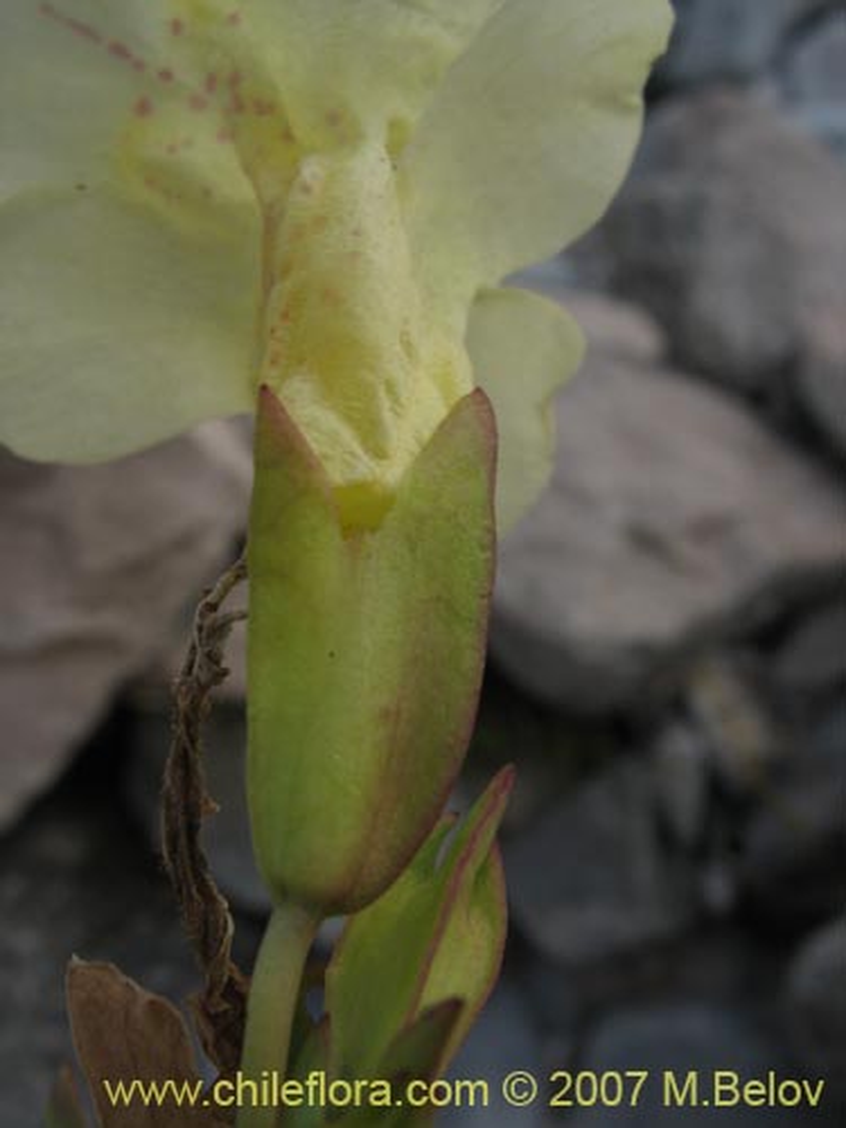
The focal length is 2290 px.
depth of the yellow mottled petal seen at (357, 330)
About 9.1cm from the camera.
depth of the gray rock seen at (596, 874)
About 48.9cm from the camera.
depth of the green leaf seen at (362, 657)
About 8.4cm from the camera.
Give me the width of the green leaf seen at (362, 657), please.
Roughly 0.9cm.
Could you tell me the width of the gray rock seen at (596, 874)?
That'd be about 4.5cm.
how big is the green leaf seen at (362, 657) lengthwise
It measures roughly 1.9cm.
